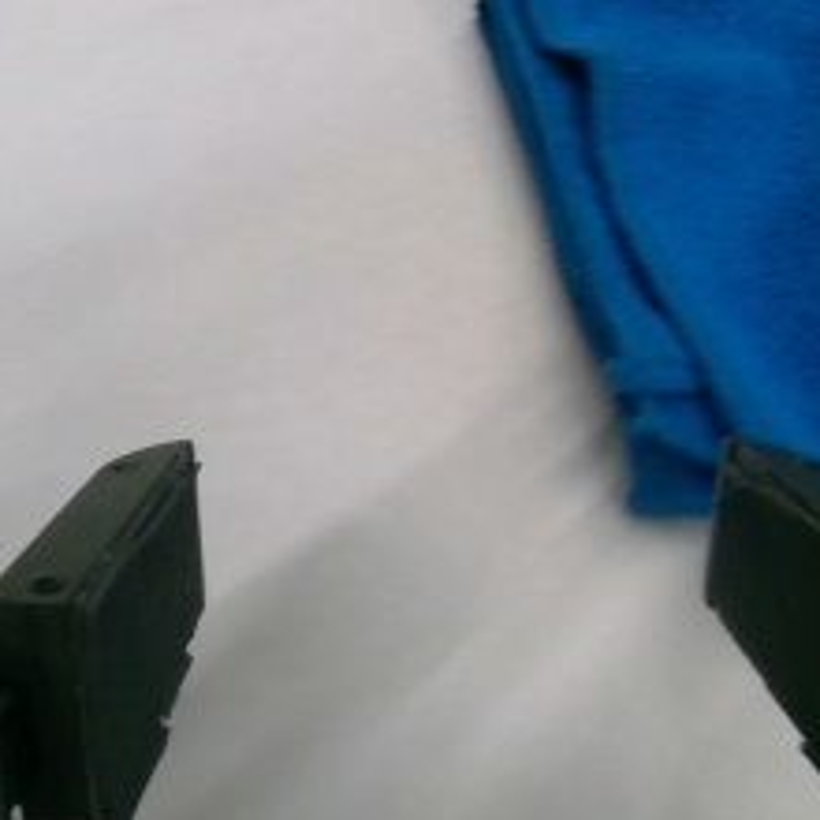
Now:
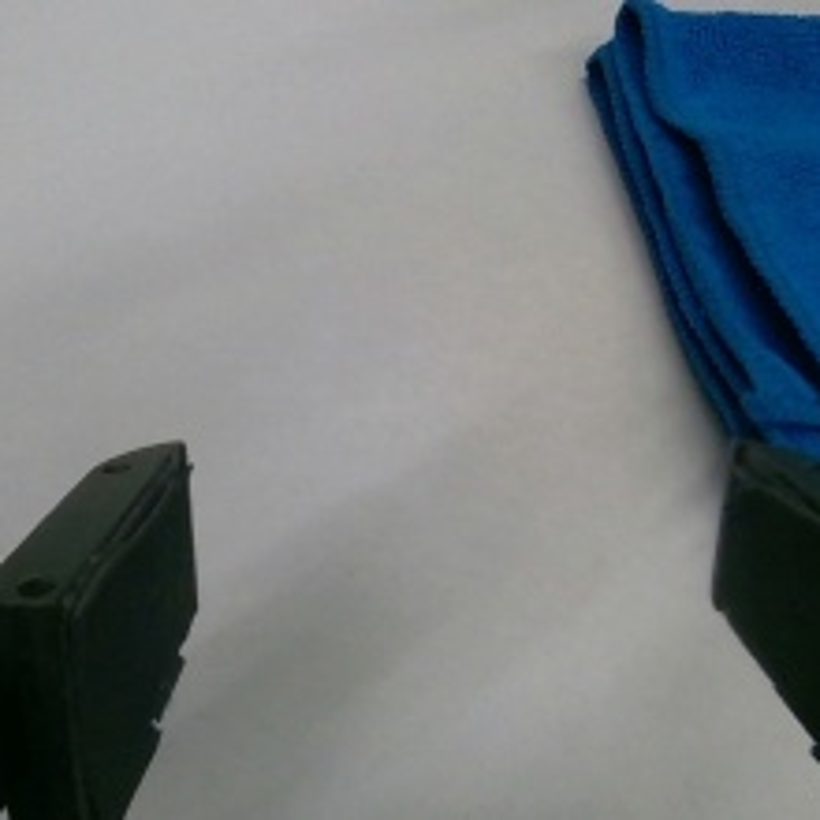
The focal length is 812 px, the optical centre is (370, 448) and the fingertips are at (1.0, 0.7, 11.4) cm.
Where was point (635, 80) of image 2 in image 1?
[517, 14]
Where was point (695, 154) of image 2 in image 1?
[584, 94]
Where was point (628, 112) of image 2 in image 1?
[513, 52]
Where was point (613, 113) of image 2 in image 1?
[500, 54]
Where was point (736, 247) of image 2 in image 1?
[608, 192]
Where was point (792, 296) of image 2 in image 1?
[652, 243]
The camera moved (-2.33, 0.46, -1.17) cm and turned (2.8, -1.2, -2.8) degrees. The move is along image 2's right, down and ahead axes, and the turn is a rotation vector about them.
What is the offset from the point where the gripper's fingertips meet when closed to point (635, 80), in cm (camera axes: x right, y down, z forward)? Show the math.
Match in image 1: (517, 14)
Lens distortion: small
With the camera's turn undone = (517, 14) rotated by (-2.8, 1.2, 2.8) degrees = (551, 70)
Parallax in x = 551 - 635 = -84 px
Pixels from centre = 551 - 370 = 181 px
Depth = (focal length * move right - pixels from centre * move ahead) / parallax = (812 * (-2.33) - 181 * (-1.17)) / (-84) = (-1891.96 - (-211.77)) / (-84) = -1680.19 / (-84) = 20.0 cm
Right of the camera = (x - centre x) * depth / focal length = (635 - 370) * 20.0 / 812 = 6.5 cm
Down from the camera = (y - centre y) * depth / focal length = (80 - 448) * 20.0 / 812 = -9.1 cm
Offset = (right, down, depth) - fingertips = (6.5, -9.1, 20.0) - (1.0, 0.7, 11.4) = (5.5, -9.8, 8.6) cm
Between the fingers? no
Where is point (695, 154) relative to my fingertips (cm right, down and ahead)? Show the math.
Match in image 1: (584, 94)
Lens distortion: small
With the camera's turn undone = (584, 94) rotated by (-2.8, 1.2, 2.8) degrees = (614, 149)
Parallax in x = 614 - 695 = -81 px
Pixels from centre = 614 - 370 = 244 px
Depth = (focal length * move right - pixels from centre * move ahead) / parallax = (812 * (-2.33) - 244 * (-1.17)) / (-81) = (-1891.96 - (-285.48)) / (-81) = -1606.48 / (-81) = 19.8 cm
Right of the camera = (x - centre x) * depth / focal length = (695 - 370) * 19.8 / 812 = 7.9 cm
Down from the camera = (y - centre y) * depth / focal length = (154 - 448) * 19.8 / 812 = -7.2 cm
Offset = (right, down, depth) - fingertips = (7.9, -7.2, 19.8) - (1.0, 0.7, 11.4) = (6.9, -7.9, 8.4) cm
Between the fingers? no
